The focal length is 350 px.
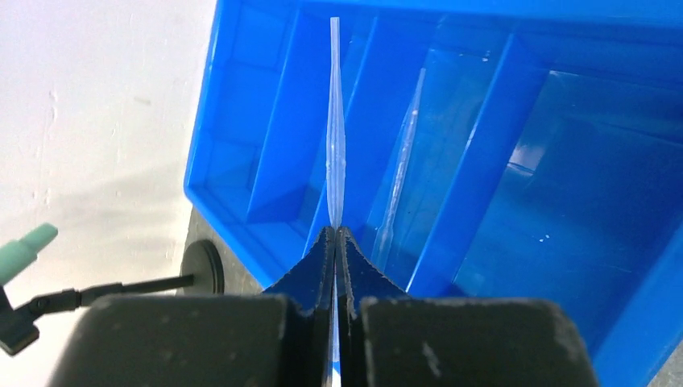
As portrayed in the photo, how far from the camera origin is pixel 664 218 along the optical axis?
0.16 metres

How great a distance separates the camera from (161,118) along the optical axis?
48.8 cm

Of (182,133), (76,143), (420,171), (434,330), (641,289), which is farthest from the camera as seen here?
(182,133)

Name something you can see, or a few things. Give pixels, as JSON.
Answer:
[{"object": "thin clear pipette", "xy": [336, 121]}]

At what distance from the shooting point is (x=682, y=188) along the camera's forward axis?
0.505 ft

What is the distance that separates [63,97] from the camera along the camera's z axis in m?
0.41

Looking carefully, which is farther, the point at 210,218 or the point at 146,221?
the point at 146,221

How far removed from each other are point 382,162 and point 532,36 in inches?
5.18

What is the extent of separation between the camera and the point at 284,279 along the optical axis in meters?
0.09

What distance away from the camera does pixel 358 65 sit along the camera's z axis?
0.29 m

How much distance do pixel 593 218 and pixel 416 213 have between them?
0.10 m

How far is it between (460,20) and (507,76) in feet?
0.11

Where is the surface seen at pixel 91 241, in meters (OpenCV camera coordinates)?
(-0.359, 0.068, 0.499)

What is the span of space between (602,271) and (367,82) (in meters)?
0.17

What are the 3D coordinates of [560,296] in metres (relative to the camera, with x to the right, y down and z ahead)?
(0.119, 0.055, 0.187)

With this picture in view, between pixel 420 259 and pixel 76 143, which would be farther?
pixel 76 143

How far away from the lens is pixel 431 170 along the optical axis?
242 millimetres

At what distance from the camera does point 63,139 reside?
42.6cm
